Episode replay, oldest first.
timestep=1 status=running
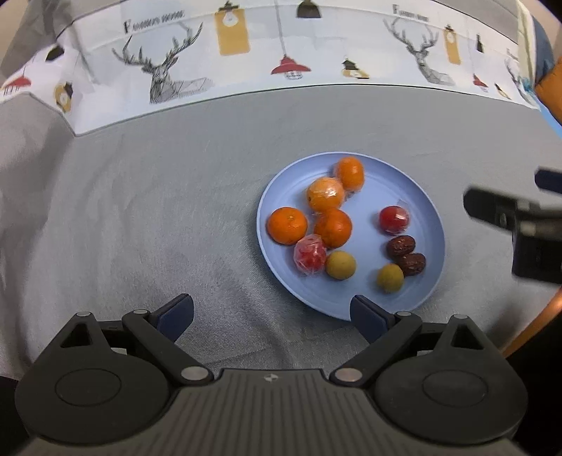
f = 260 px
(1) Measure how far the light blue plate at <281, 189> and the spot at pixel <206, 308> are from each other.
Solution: 5.7 in.
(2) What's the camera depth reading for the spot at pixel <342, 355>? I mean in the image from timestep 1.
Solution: 7.9 in.
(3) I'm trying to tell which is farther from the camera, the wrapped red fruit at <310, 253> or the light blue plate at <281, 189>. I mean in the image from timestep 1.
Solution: The light blue plate.
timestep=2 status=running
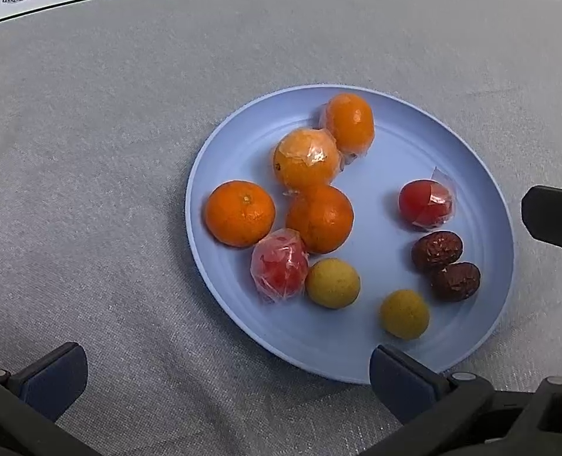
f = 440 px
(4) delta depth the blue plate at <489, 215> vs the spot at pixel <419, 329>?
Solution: 1.8 in.
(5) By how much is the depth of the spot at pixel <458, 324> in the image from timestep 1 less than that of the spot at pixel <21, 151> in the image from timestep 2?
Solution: 7.4 in.
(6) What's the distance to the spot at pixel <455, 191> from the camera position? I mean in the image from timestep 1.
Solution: 11.7 in.
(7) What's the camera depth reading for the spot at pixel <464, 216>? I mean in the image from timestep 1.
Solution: 10.9 in.
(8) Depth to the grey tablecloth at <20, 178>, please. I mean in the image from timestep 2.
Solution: 9.9 in.
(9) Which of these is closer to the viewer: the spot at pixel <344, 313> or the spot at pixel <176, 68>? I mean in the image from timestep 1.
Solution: The spot at pixel <344, 313>.
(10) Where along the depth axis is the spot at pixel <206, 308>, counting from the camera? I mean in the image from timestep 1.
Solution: 8.8 in.
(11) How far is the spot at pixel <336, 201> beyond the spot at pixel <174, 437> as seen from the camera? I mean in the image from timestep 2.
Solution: 1.8 in.
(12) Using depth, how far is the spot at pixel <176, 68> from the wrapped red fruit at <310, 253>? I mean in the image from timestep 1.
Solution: 17.9 in.
